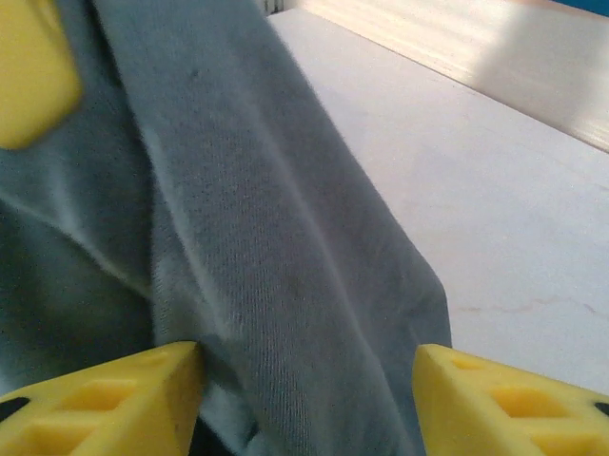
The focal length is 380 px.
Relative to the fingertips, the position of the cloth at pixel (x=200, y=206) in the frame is higher.
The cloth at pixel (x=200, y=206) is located 0.050 metres from the end effector's fingertips.
